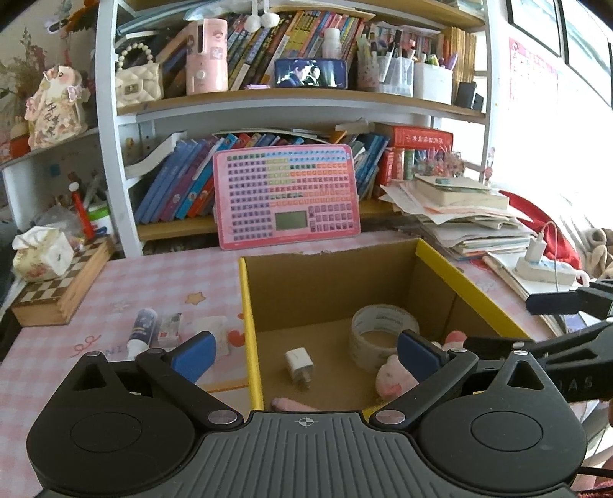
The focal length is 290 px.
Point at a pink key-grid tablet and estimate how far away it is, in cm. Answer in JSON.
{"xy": [287, 199], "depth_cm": 60.2}
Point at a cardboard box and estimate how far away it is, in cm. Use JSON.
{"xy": [249, 326], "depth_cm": 21.8}
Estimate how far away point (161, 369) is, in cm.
7.9
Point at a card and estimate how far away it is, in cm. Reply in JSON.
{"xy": [169, 330], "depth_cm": 35.2}
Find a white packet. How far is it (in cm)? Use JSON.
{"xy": [220, 330], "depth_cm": 34.3}
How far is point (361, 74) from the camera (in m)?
0.55
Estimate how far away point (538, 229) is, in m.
0.78
